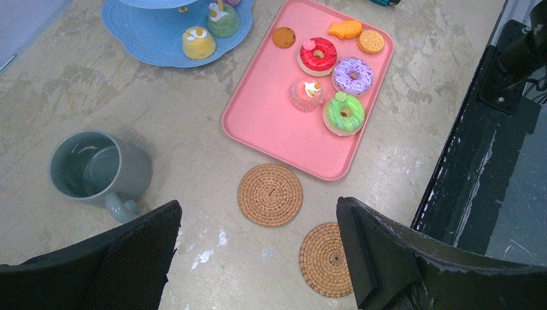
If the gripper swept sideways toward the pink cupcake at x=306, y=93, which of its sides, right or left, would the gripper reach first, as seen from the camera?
Left
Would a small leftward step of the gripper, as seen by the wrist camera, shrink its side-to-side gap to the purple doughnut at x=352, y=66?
No
